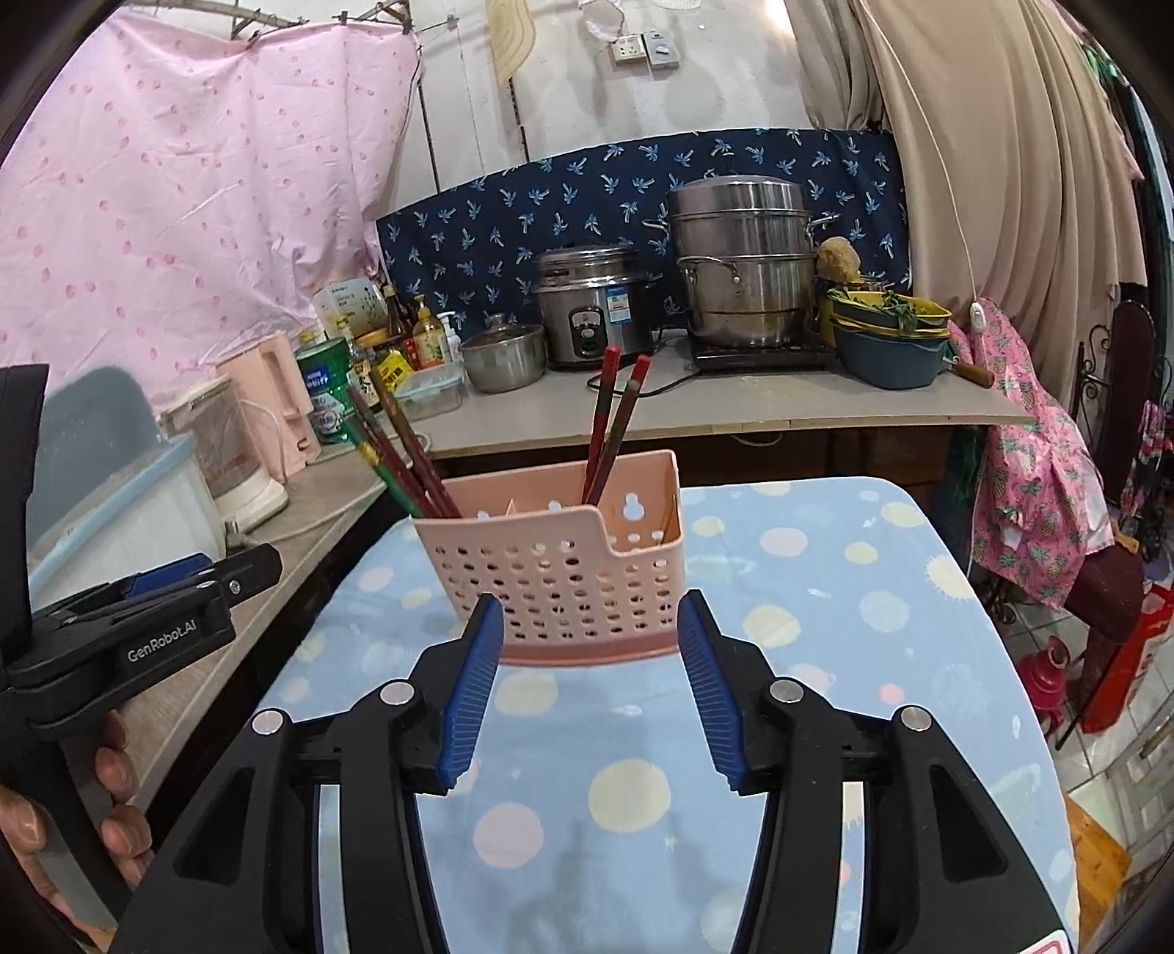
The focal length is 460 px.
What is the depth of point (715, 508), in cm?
49.8
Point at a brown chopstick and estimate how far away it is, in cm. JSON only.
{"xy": [430, 478], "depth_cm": 33.0}
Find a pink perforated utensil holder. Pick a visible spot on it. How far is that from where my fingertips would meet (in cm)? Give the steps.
Where the fingertips would meet: at (593, 618), depth ~ 12.9 cm
Pink perforated utensil holder: at (588, 584), depth ~ 30.4 cm
Forward = object depth - fingertip depth = 30.4 - 12.9 = 17.5 cm
Right of the fingertips ~ -0.2 cm
Down from the fingertips ~ 2.5 cm
Total distance = sqrt(forward**2 + right**2 + down**2) = sqrt(17.5**2 + (-0.2)**2 + 2.5**2) = 17.7 cm
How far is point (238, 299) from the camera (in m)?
0.636
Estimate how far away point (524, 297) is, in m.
1.158
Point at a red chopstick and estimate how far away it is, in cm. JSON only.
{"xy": [601, 405], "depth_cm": 25.4}
